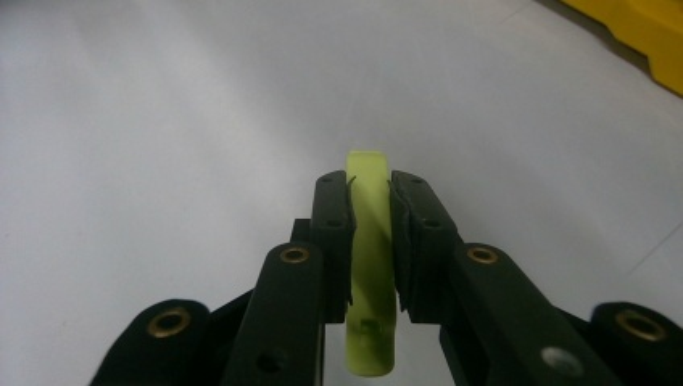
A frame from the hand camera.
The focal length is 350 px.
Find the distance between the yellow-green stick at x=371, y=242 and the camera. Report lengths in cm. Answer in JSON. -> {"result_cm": 9.1}
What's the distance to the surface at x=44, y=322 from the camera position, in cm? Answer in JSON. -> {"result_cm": 13.8}
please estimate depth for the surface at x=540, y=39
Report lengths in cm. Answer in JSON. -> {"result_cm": 17.7}
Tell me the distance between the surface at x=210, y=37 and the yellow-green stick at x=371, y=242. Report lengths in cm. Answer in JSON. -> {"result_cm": 17.3}
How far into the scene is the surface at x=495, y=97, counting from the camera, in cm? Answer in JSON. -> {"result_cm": 16.5}
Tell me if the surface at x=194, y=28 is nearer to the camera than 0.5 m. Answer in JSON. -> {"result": true}
